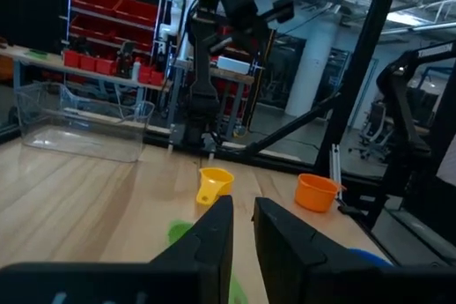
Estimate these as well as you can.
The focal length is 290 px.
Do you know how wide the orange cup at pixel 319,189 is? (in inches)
The orange cup at pixel 319,189: about 3.2in.

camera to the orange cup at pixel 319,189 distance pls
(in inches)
Depth: 23.3in.

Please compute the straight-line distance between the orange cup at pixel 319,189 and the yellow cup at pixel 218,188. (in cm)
It comes to 21.9cm.

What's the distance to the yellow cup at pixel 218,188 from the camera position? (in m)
I'd estimate 0.522m.

